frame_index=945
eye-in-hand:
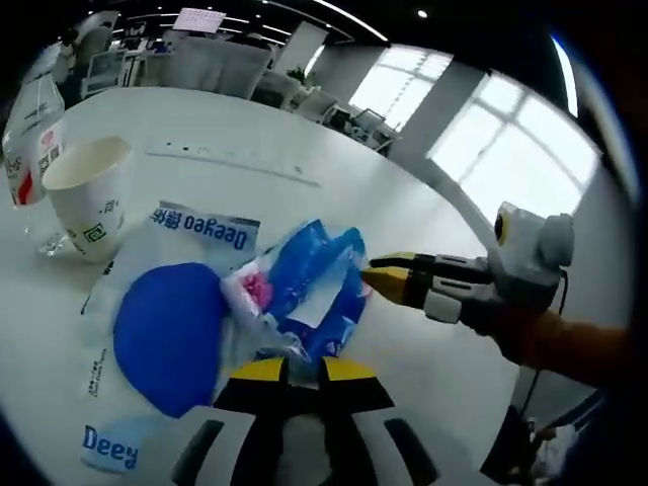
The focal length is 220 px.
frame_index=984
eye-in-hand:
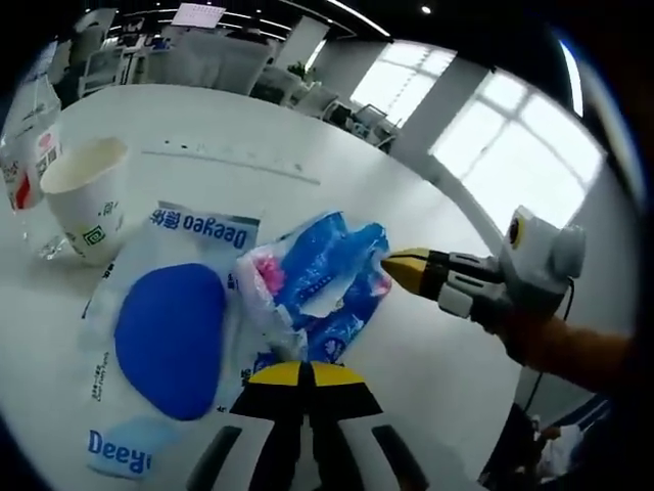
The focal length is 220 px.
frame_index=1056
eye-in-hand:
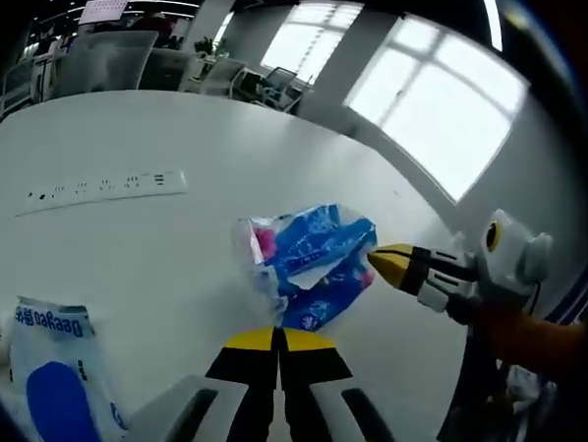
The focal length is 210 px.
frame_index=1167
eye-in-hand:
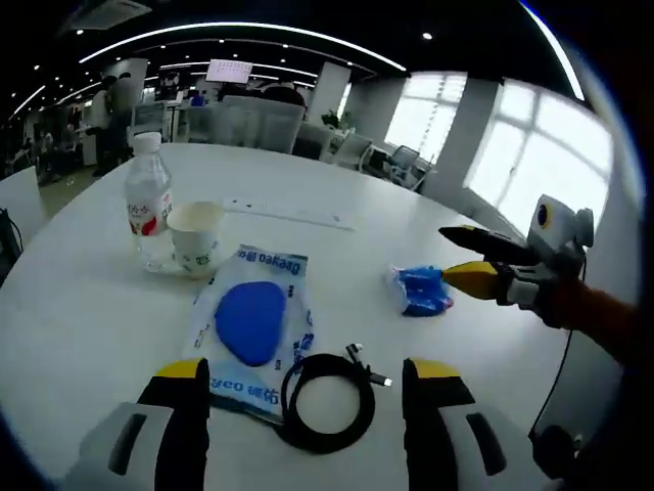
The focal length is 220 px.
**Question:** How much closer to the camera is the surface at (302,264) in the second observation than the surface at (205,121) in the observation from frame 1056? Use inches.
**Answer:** 11.0

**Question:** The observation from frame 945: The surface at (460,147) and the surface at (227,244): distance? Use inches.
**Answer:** 101.9

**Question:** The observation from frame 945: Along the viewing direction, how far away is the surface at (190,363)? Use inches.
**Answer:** 4.3

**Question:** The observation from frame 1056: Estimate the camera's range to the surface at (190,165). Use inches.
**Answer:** 11.9

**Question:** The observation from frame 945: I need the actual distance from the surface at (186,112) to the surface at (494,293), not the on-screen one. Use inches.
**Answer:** 22.7

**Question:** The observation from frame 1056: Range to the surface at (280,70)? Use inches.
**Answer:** 81.7

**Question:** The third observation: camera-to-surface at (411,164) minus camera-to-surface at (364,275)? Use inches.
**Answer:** 62.1

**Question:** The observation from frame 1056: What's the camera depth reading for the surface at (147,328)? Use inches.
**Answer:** 5.4

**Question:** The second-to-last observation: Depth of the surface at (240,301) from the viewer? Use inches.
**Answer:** 7.8

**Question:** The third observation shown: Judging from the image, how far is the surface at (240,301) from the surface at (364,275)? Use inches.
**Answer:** 5.0

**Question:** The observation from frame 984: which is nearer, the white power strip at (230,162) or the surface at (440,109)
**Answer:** white power strip at (230,162)

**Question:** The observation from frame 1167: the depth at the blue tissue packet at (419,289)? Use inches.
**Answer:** 12.9

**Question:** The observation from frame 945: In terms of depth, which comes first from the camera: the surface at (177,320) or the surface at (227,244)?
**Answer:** surface at (177,320)

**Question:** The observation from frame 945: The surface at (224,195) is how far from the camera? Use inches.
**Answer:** 8.7

